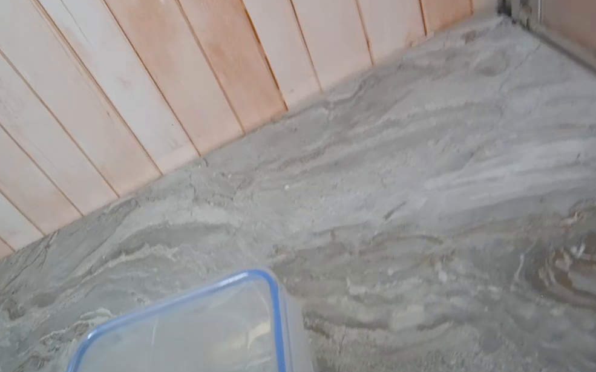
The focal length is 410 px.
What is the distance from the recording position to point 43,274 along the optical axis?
0.51 meters

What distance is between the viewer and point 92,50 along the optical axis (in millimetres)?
496

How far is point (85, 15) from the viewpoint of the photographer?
0.48 metres

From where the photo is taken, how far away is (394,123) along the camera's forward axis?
17.12 inches

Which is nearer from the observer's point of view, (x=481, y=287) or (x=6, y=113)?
(x=481, y=287)

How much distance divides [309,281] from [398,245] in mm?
76

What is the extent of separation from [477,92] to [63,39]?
0.46 meters

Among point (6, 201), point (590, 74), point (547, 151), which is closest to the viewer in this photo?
point (547, 151)

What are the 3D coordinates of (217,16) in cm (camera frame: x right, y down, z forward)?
(-9.9, -18.6, 50.2)

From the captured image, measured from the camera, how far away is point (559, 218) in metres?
0.29

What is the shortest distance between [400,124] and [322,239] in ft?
0.47

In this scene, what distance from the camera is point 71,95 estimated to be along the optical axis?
0.52 metres

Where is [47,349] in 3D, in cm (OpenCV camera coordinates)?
(-27.6, 16.7, 40.5)

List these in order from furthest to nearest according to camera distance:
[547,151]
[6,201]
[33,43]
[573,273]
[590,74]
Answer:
[6,201]
[33,43]
[590,74]
[547,151]
[573,273]

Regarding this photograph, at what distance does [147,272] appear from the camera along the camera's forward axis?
1.401 feet

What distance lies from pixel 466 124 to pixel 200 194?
293mm

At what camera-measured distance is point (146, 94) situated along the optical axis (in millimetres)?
532

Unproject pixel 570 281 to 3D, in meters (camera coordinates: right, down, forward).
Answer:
(0.164, 0.056, 0.260)

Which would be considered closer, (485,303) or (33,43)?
(485,303)

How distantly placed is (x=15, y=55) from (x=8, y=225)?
0.847ft

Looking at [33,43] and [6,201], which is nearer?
[33,43]

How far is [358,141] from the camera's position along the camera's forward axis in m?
0.44

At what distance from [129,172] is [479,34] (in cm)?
47.3
